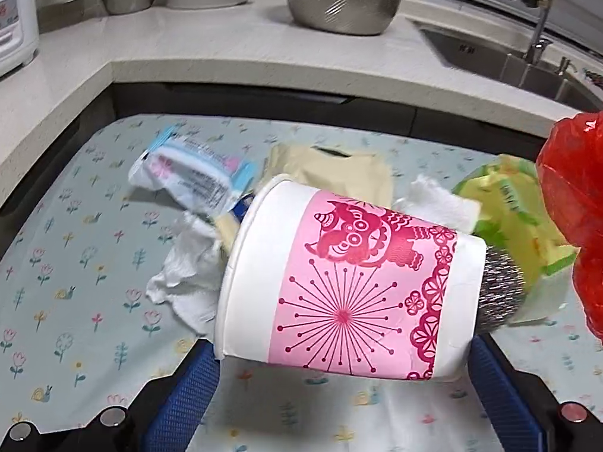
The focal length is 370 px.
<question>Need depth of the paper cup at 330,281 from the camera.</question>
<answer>Looks like 11 centimetres.</answer>
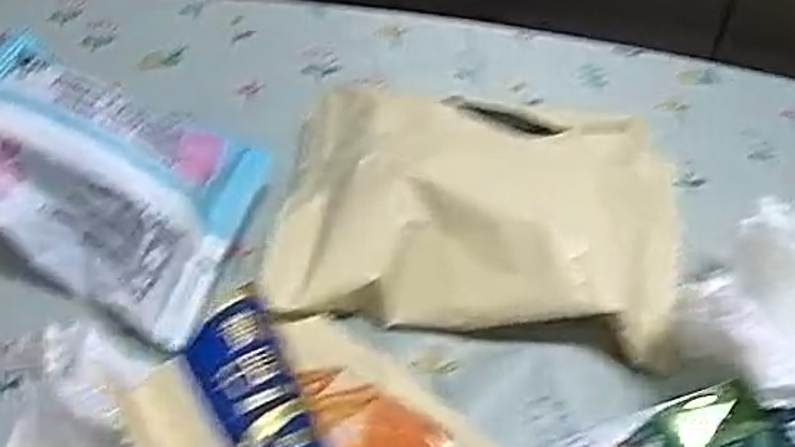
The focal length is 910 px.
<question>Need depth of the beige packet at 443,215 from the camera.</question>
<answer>Looks like 29 centimetres.</answer>
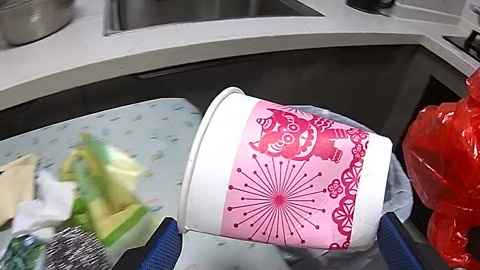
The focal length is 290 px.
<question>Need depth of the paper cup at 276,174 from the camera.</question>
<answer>Looks like 11 centimetres.</answer>
